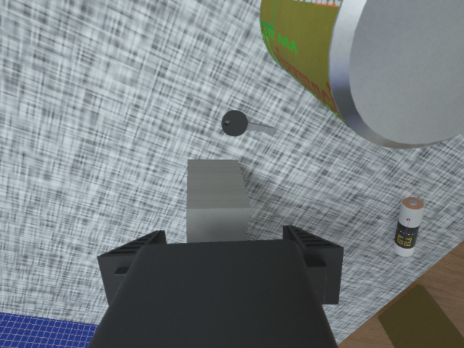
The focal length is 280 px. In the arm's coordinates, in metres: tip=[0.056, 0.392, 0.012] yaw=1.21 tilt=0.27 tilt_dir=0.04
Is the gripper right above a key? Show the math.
Key: pixel (242, 125)
Spot straight below the gripper: (223, 233)
Gap right in the picture ≈ 0.022 m
Gap up in the picture ≈ 0.050 m
Picture right, in the arm's axes = (cos(yaw), sin(yaw)) = (cos(1.21), sin(1.21)) = (0.353, 0.936)
Picture up, in the arm's axes = (-sin(yaw), cos(yaw)) = (-0.936, 0.353)
Move = gap right * picture right + gap up * picture up = 0.022 * (0.353, 0.936) + 0.050 * (-0.936, 0.353) = (-0.039, 0.038) m
Target = tip + move = (0.056, 0.392) + (-0.039, 0.038) = (0.017, 0.430) m
Distance to move = sqrt((-0.039)^2 + 0.038^2) = 0.054 m
Lined up (within 0.02 m)? 0.054 >= 0.02, so no
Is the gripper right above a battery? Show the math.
Battery: pixel (408, 225)
Spot straight below the gripper: (223, 233)
Gap right in the picture ≈ 0.173 m
Gap up in the picture ≈ -0.062 m, ignoring height (the point only appears above the landing spot because of the viewpoint)
Picture right, in the arm's axes = (cos(yaw), sin(yaw)) = (cos(1.21), sin(1.21)) = (0.353, 0.936)
Picture up, in the arm's axes = (-sin(yaw), cos(yaw)) = (-0.936, 0.353)
Move = gap right * picture right + gap up * picture up = 0.173 * (0.353, 0.936) + (-0.062) * (-0.936, 0.353) = (0.119, 0.140) m
Target = tip + move = (0.056, 0.392) + (0.119, 0.140) = (0.175, 0.532) m
Distance to move = sqrt(0.119^2 + 0.140^2) = 0.184 m
Lined up (within 0.02 m)? 0.184 >= 0.02, so no
